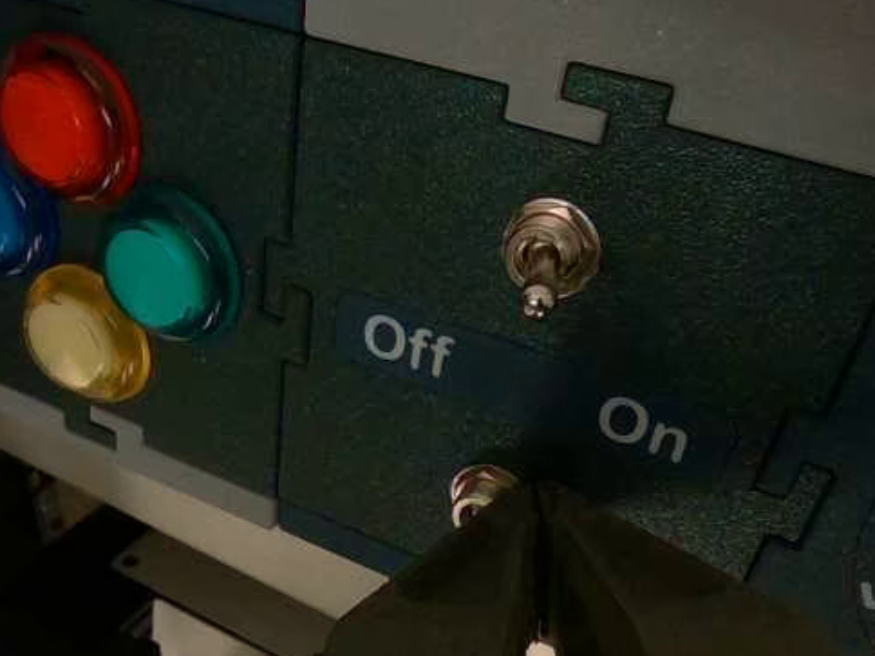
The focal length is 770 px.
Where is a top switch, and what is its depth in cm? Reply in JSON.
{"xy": [546, 262], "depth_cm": 12.5}
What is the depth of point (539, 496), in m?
0.131
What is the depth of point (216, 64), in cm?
13.7
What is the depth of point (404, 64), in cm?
12.5
